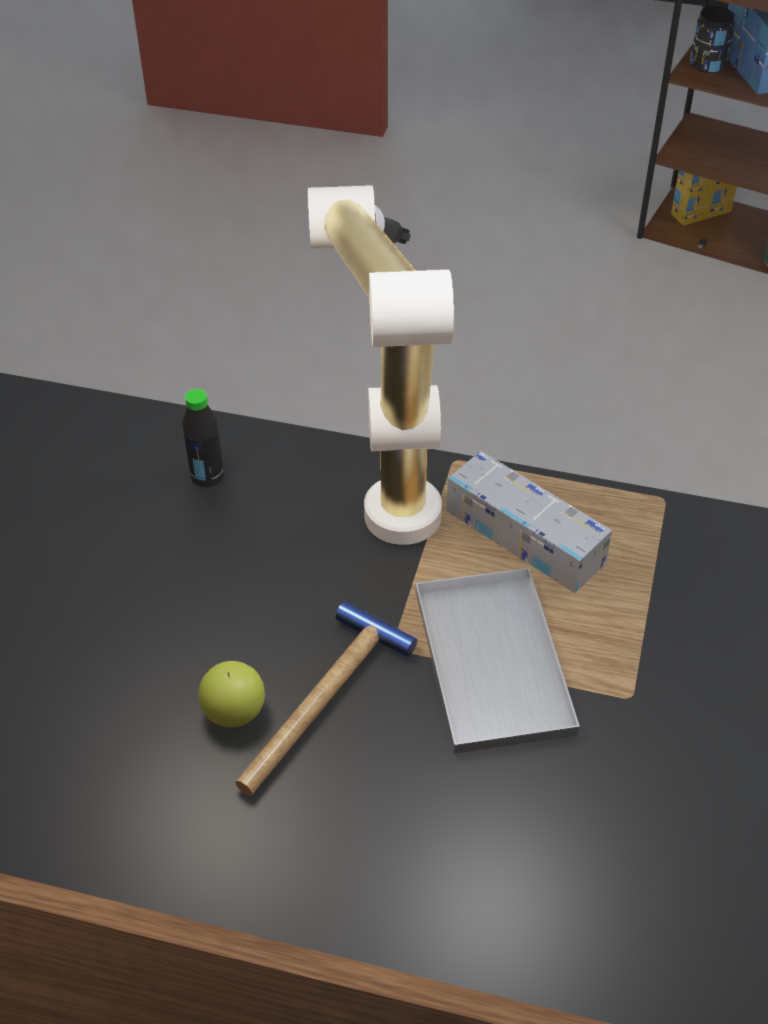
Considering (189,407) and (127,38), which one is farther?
(127,38)

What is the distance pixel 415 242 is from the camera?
354.0 cm

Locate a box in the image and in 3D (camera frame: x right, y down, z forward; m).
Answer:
[528, 521], at (0.194, 0.013, 1.790)

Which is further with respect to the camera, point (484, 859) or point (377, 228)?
point (377, 228)

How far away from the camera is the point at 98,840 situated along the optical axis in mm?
1547

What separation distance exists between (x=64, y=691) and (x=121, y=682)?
7.2 cm

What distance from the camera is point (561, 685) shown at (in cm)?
168.5

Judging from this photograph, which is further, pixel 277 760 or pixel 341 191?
pixel 341 191

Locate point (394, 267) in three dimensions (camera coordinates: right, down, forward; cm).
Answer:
(1.2, -28.3, 154.6)

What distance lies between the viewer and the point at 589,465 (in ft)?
9.752

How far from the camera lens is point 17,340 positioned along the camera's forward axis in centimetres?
327.2

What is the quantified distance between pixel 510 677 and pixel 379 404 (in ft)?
1.265

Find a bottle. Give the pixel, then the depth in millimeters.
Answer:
(202, 440), 1864 millimeters

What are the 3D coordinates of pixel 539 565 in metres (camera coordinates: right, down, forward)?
(0.211, 0.073, 1.813)

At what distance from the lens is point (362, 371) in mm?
3190

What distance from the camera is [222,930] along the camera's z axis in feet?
3.177

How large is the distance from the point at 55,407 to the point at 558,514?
31.38 inches

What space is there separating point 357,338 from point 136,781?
6.058 ft

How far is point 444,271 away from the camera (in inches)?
58.98
